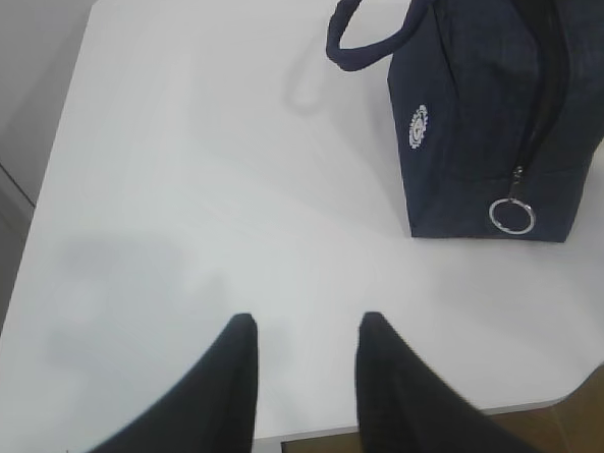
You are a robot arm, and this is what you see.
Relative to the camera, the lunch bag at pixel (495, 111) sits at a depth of 30.5 centimeters.
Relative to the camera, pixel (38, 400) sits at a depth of 35.1 centimeters.
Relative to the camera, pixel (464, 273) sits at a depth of 38.7 centimeters.
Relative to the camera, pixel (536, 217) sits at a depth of 36.6 centimeters.
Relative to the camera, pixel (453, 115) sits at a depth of 32.0 centimeters.
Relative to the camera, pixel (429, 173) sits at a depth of 36.0 centimeters.
